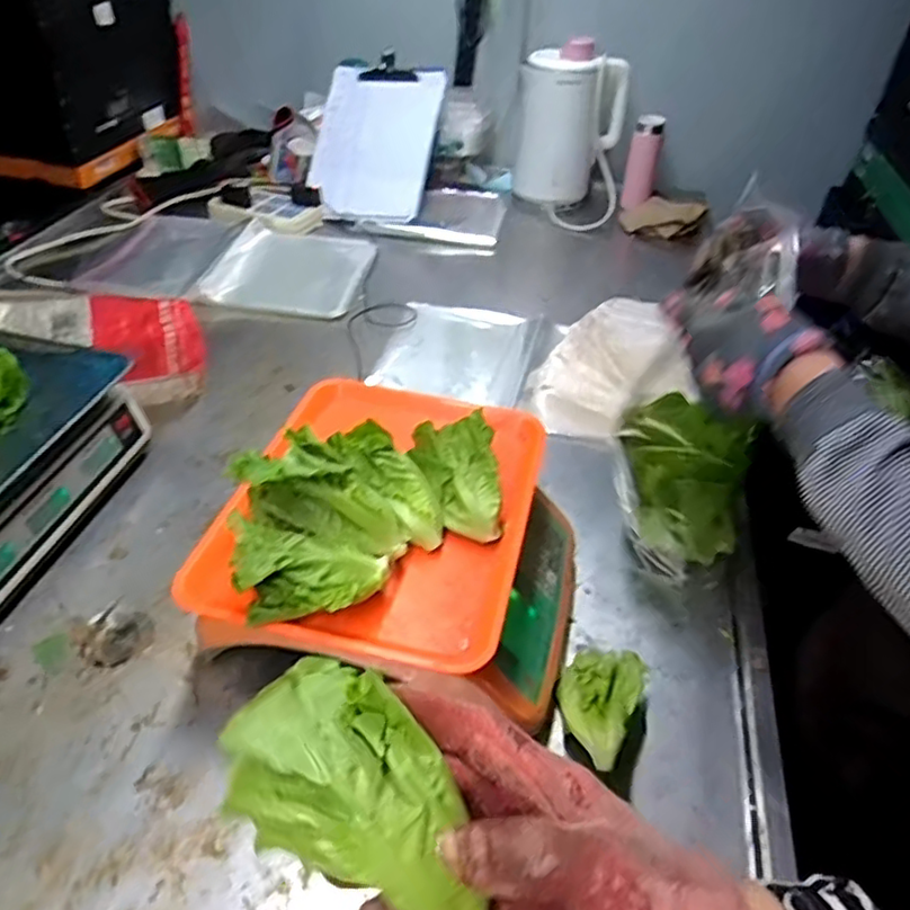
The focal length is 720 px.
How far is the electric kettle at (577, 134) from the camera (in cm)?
143.1
